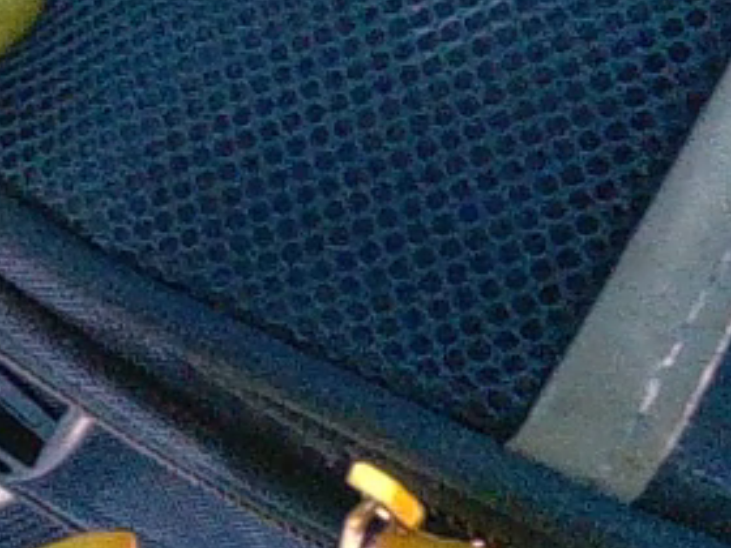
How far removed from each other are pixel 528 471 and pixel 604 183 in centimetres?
2.4

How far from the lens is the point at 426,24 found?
8.9 cm

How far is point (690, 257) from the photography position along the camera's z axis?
8.5 cm

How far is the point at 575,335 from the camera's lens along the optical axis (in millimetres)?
87

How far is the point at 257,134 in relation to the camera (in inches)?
3.60

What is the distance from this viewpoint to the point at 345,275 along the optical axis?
0.090 m

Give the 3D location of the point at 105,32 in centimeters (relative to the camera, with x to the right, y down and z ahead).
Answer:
(-2.5, -2.3, 9.6)

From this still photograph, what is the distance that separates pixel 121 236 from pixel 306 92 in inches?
0.86

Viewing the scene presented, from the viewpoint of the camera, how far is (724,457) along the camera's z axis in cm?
8.5

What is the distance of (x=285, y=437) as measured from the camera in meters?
0.095

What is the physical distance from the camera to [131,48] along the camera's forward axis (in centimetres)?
9.5

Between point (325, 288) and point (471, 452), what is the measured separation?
0.061ft

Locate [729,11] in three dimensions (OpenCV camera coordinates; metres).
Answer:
(0.029, -0.022, 0.086)

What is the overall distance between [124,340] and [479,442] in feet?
0.111

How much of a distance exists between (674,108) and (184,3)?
0.044 metres

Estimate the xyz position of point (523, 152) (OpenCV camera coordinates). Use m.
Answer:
(0.013, -0.010, 0.088)

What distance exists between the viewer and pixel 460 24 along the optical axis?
88mm
